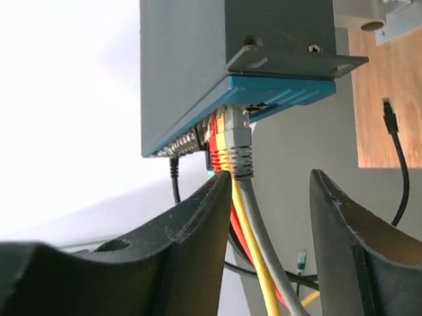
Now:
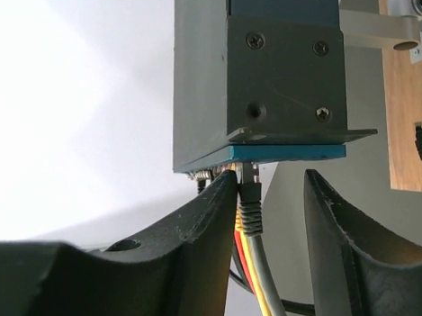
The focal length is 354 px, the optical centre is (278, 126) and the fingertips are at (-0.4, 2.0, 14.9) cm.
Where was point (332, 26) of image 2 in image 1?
out of view
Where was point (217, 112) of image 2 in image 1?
[211, 48]
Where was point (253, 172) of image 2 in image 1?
[242, 118]
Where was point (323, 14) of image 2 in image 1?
out of view
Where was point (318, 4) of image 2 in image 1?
out of view
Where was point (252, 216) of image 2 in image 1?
[243, 160]
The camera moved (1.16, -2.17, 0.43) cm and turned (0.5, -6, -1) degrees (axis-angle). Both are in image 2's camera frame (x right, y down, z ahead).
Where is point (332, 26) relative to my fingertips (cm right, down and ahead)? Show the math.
In image 1: out of view, so can't triangulate
Estimated depth: about 13.0 cm
Right of the camera = (x - centre x) * depth / focal length = (332 - 278) * 13.0 / 354 = 2.0 cm
Down from the camera = (y - centre y) * depth / focal length = (26 - 126) * 13.0 / 354 = -3.7 cm
Offset = (right, down, depth) - fingertips = (2.0, -3.7, 13.0) - (-0.4, 2.0, 14.9) = (2.4, -5.7, -1.9) cm
Between the fingers? no
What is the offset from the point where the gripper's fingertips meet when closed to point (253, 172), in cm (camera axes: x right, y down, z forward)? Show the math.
In image 1: (242, 118)
Lens distortion: small
Corrected for the turn = (242, 118) rotated by (-0.5, 6, 1) degrees = (279, 121)
Shift in y = 121 - 172 = -51 px
Pixels from centre = 121 - 126 = -5 px
Depth = (focal length * move down - pixels from centre * move ahead) / shift = (354 * (-2.17) - (-5) * 0.43) / (-51) = (-768.18 - (-2.15)) / (-51) = -766.03 / (-51) = 15.0 cm
Right of the camera = (x - centre x) * depth / focal length = (253 - 278) * 15.0 / 354 = -1.1 cm
Down from the camera = (y - centre y) * depth / focal length = (172 - 126) * 15.0 / 354 = 1.9 cm
Offset = (right, down, depth) - fingertips = (-1.1, 1.9, 15.0) - (-0.4, 2.0, 14.9) = (-0.7, -0.1, 0.1) cm
Between the fingers? yes
